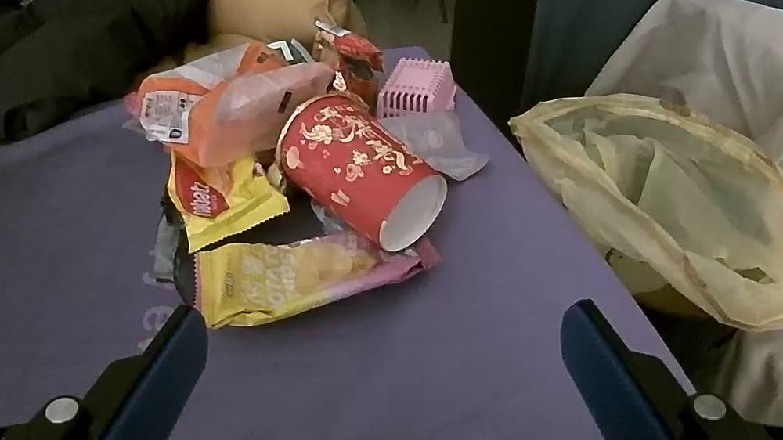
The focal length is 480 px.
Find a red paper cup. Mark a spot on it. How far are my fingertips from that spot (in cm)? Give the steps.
Where the fingertips would meet: pixel (380, 309), depth ≈ 13.1 cm
Red paper cup: pixel (337, 153), depth ≈ 25.8 cm
Forward = object depth − fingertip depth = 25.8 − 13.1 = 12.7 cm
Right of the fingertips ≈ -2.4 cm
Down from the fingertips ≈ -5.2 cm
Total distance = √(forward² + right² + down²) = √(12.7² + (-2.4)² + (-5.2)²) = 13.9 cm
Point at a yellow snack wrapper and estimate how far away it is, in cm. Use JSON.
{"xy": [219, 202], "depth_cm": 29.3}
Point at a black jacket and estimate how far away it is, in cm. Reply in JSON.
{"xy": [32, 50], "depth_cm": 44.5}
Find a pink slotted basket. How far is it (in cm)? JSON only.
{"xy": [419, 85], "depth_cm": 40.2}
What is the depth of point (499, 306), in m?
0.253
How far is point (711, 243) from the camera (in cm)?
30.1
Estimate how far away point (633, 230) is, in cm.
27.6
